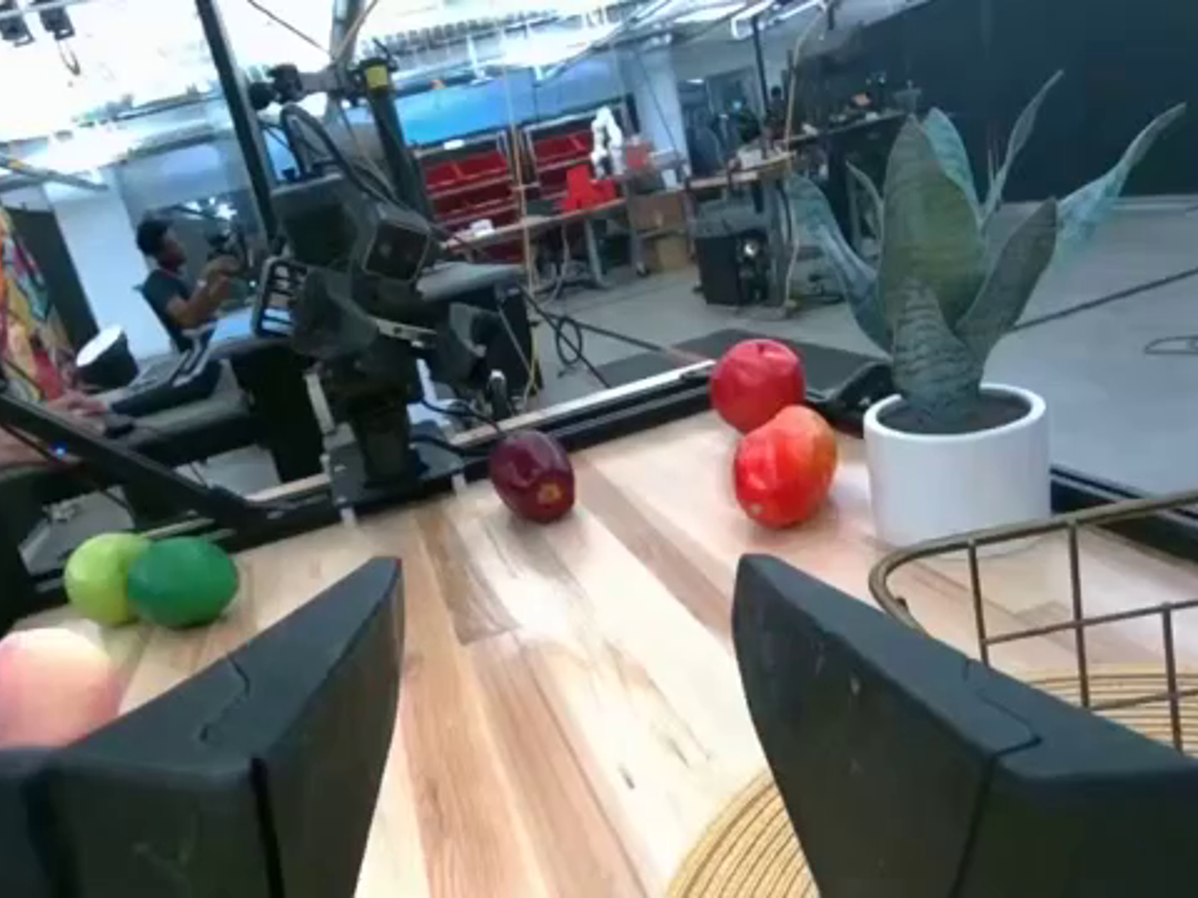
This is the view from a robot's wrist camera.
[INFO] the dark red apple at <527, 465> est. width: 3.0 inches
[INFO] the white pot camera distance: 17.4 inches
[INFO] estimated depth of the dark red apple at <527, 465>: 24.8 inches
